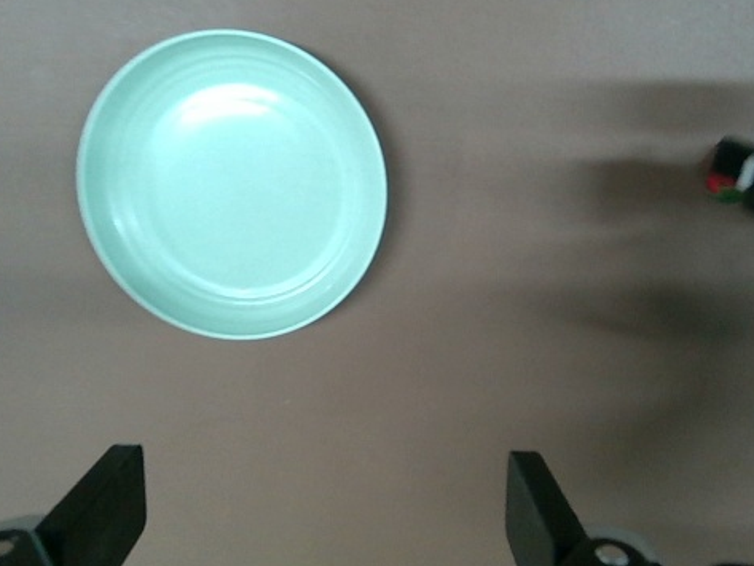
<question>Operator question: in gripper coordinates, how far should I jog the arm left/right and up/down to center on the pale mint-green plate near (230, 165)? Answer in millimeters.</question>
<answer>left: 80 / up: 97</answer>
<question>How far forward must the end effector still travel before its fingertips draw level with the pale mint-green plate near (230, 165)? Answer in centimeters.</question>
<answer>25.5</answer>
